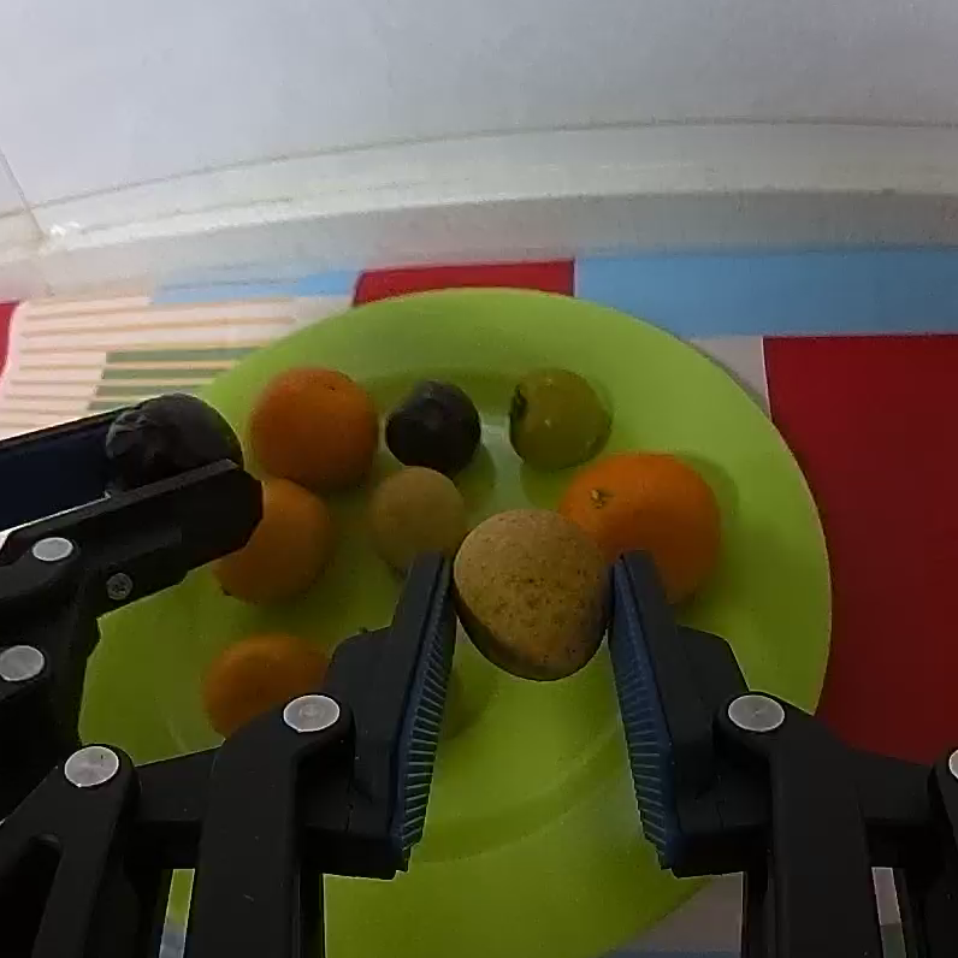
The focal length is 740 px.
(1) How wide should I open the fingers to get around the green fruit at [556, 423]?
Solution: 2.9 cm
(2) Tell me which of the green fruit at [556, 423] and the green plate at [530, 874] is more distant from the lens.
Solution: the green fruit
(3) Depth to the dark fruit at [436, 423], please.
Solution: 21.5 cm
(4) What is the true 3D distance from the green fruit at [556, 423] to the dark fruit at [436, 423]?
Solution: 3.5 cm
